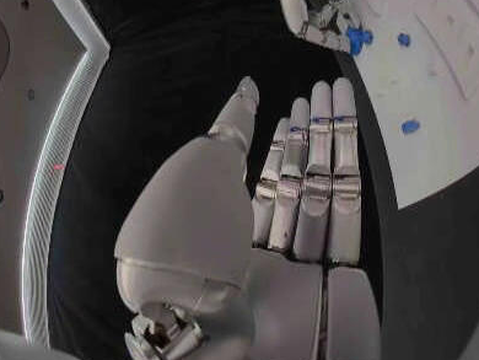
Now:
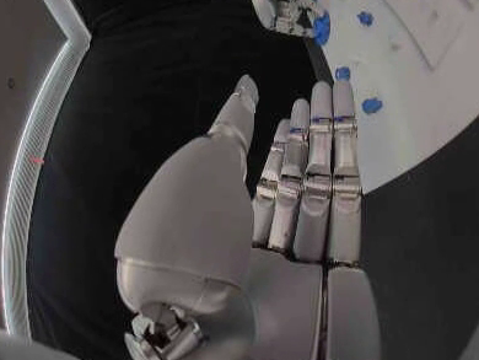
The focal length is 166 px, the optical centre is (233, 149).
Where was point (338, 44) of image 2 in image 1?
[374, 61]
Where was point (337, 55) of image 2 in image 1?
[372, 73]
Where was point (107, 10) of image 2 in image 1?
[124, 20]
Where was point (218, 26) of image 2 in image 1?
[237, 33]
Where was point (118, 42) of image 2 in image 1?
[137, 51]
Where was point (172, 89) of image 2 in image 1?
[195, 98]
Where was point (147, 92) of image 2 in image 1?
[170, 102]
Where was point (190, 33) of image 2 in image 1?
[210, 42]
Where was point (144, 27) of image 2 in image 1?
[162, 36]
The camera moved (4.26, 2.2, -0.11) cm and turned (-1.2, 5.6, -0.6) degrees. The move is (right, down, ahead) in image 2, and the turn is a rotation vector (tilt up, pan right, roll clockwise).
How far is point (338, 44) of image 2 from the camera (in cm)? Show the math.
In image 1: (374, 61)
Lens distortion: too large to triangulate
Estimated depth ≈ 25.0 cm
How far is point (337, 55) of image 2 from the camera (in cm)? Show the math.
In image 1: (372, 73)
Lens distortion: too large to triangulate
Estimated depth ≈ 26.2 cm
